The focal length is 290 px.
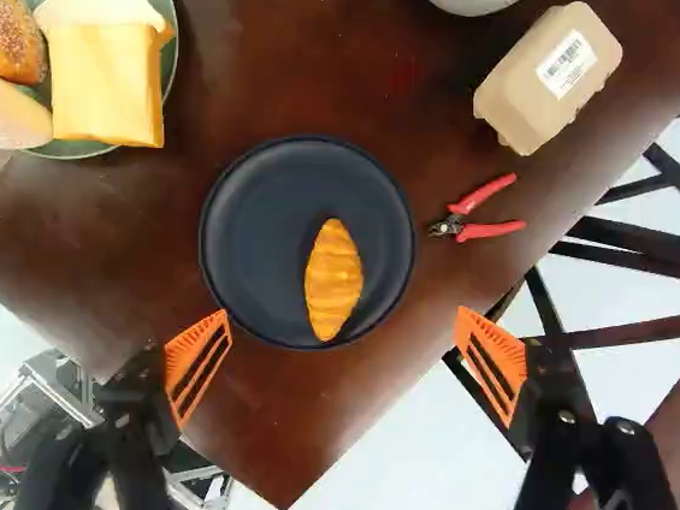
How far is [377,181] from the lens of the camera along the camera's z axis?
0.347 meters

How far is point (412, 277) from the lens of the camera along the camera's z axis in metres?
0.377

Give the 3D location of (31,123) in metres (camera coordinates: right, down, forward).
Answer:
(-0.319, -0.137, 0.290)

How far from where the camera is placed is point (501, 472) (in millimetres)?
1290

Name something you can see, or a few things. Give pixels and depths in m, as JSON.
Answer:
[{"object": "croissant", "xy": [333, 280], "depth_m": 0.322}, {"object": "white barcode label", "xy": [566, 65], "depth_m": 0.283}, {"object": "dark plate", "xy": [241, 237], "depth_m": 0.358}]

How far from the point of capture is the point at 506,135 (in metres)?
0.322

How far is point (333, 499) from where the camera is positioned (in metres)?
1.279

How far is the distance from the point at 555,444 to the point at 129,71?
426 millimetres

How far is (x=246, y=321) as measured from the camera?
363 millimetres

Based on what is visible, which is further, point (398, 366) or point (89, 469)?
point (398, 366)

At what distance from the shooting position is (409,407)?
1.188 meters

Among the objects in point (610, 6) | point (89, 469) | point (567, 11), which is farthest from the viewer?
point (610, 6)

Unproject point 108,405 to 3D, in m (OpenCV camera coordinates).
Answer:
(-0.085, 0.055, 0.103)

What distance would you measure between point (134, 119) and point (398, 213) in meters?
0.305

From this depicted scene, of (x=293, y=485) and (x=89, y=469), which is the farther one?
(x=293, y=485)

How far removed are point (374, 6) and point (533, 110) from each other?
0.216 meters

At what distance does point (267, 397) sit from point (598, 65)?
0.543 meters

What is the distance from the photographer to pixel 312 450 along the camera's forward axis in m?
0.402
